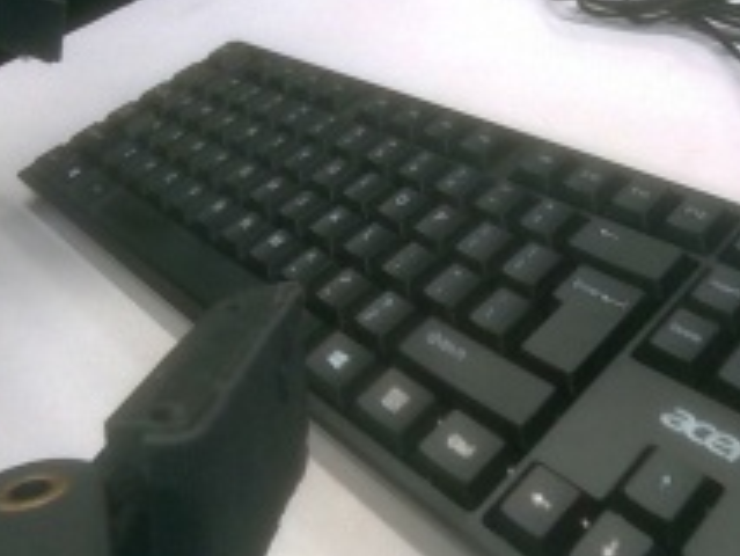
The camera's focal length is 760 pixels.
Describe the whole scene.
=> A black Acer keyboard lies diagonally across a white surface. Dark cables are bunched in the top right corner, and a black gripper part reaches in from the bottom left.
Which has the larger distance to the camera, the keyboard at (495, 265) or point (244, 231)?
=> Point (244, 231), by depth.
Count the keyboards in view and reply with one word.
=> One
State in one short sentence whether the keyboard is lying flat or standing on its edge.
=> The keyboard is lying flat.
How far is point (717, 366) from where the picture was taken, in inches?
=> Roughly 6.9 inches from the viewpoint.
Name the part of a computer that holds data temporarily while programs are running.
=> RAM (random-access memory)
